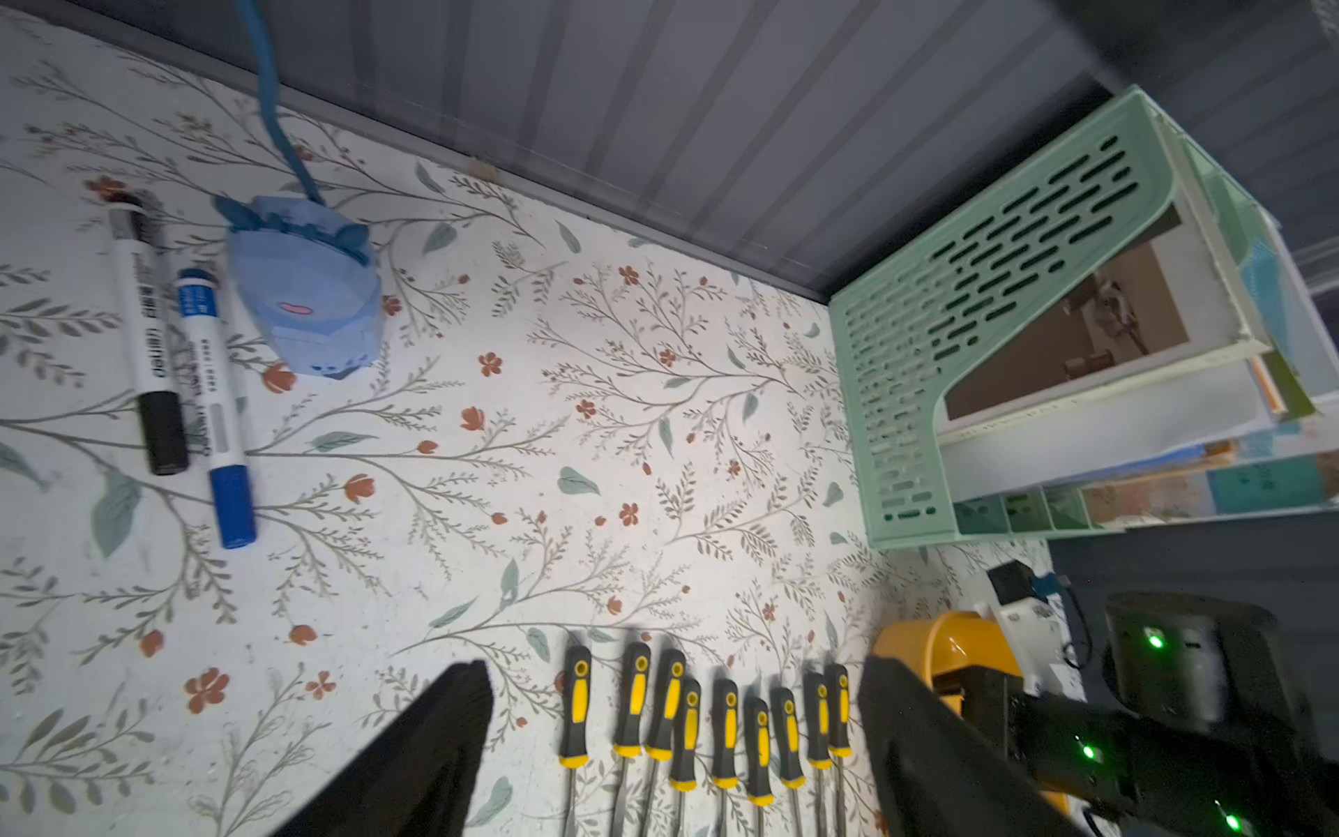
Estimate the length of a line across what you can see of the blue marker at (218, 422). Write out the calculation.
Physical size ≈ 14.1 cm
Edges: (193, 268), (239, 546)
Size in pixels = √((239 - 193)² + (546 - 268)²) = 282 px
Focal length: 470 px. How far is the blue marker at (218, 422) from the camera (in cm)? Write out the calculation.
Depth = focal length · physical size / size in pixels = 470 · 14.1 / 282 = 23.5 cm
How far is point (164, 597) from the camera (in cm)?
22.1
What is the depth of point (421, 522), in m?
0.28
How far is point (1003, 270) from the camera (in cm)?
36.5
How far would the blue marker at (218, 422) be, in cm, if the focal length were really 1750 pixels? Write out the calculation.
Depth = focal length · physical size / size in pixels = 1750 · 14.1 / 282 = 87.5 cm
